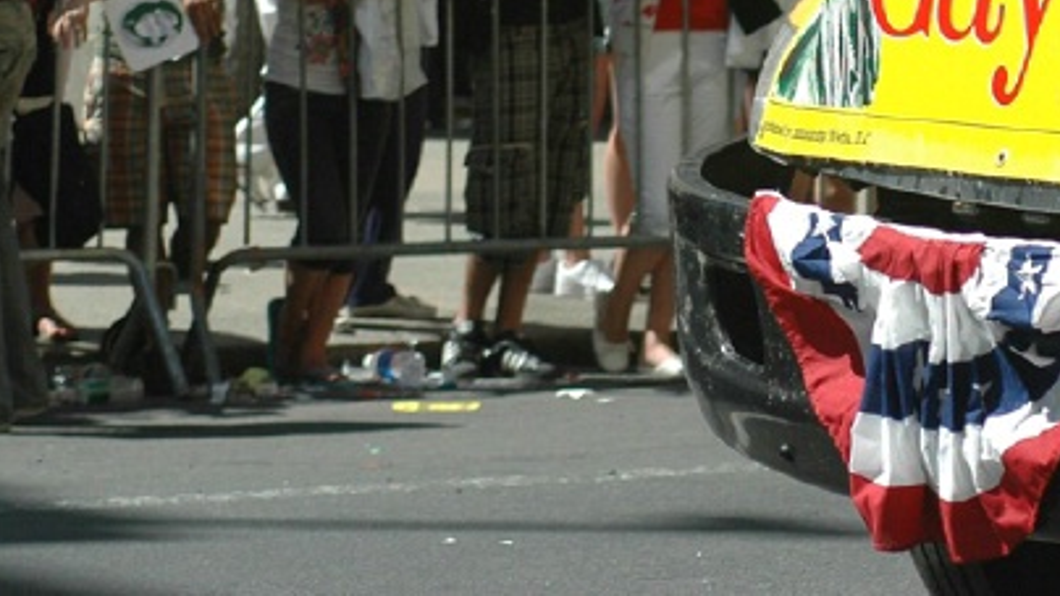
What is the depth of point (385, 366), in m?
10.352
